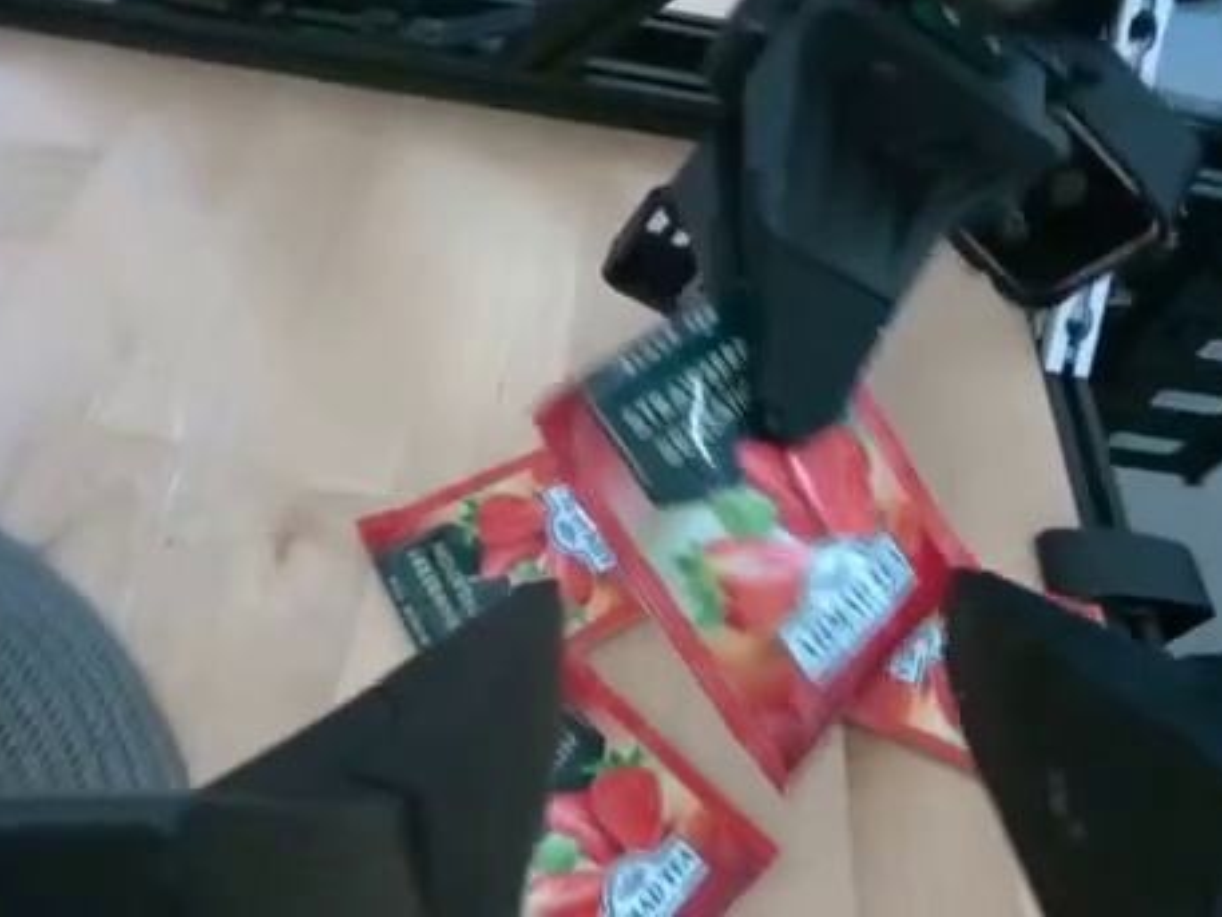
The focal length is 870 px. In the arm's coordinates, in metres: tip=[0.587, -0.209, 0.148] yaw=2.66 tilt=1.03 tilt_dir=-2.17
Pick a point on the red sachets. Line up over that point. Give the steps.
Red sachets: at (782, 557)
Where the gripper would land: (608, 855)
Gap right in the picture ≈ 0.014 m
Gap up in the picture ≈ 0.023 m
Picture right, in the arm's axes = (cos(yaw), sin(yaw)) = (cos(2.66), sin(2.66)) = (-0.886, 0.463)
Picture up, in the arm's axes = (-sin(yaw), cos(yaw)) = (-0.463, -0.886)
Move = gap right × picture right + gap up × picture up = 0.014 × (-0.886, 0.463) + 0.023 × (-0.463, -0.886) = (-0.023, -0.014) m
Goal = tip + move = (0.587, -0.209) + (-0.023, -0.014) = (0.564, -0.223) m
Length of the move = √((-0.023)² + (-0.014)²) = 0.027 m
Lined up before moving (within 0.02 m)? 0.027 ≥ 0.02, so no
